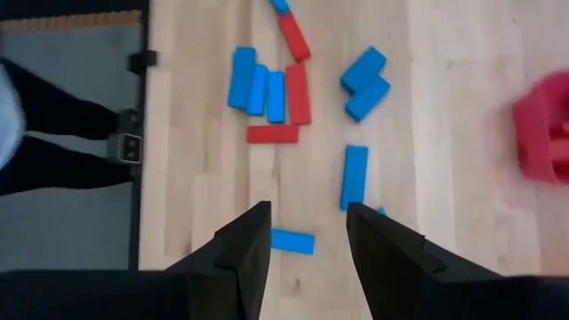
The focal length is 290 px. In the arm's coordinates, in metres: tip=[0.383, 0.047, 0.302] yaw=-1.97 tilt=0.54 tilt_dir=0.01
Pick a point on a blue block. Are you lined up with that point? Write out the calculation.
Blue block: pixel (356, 152)
Spot straight below the gripper: (343, 202)
Error right in the picture ≈ 0.019 m
Error up in the picture ≈ 0.068 m
Picture right, in the arm's axes = (cos(yaw), sin(yaw)) = (cos(-1.97), sin(-1.97)) = (-0.389, -0.921)
Picture up, in the arm's axes = (-sin(yaw), cos(yaw)) = (0.921, -0.389)
Move = error right * picture right + error up * picture up = 0.019 * (-0.389, -0.921) + 0.068 * (0.921, -0.389) = (0.055, -0.044) m
Target = tip + move = (0.383, 0.047) + (0.055, -0.044) = (0.438, 0.003) m
Length of the move = sqrt(0.055^2 + (-0.044)^2) = 0.070 m
Lined up (within 0.02 m)? 0.070 >= 0.02, so no
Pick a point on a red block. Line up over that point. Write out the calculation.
Red block: pixel (297, 84)
Spot straight below the gripper: (343, 202)
Error right in the picture ≈ -0.063 m
Error up in the picture ≈ 0.173 m
Picture right, in the arm's axes = (cos(yaw), sin(yaw)) = (cos(-1.97), sin(-1.97)) = (-0.389, -0.921)
Picture up, in the arm's axes = (-sin(yaw), cos(yaw)) = (0.921, -0.389)
Move = error right * picture right + error up * picture up = -0.063 * (-0.389, -0.921) + 0.173 * (0.921, -0.389) = (0.184, -0.009) m
Target = tip + move = (0.383, 0.047) + (0.184, -0.009) = (0.567, 0.038) m
Length of the move = sqrt(0.184^2 + (-0.009)^2) = 0.184 m
Already lined up (within 0.02 m)? 0.184 >= 0.02, so no
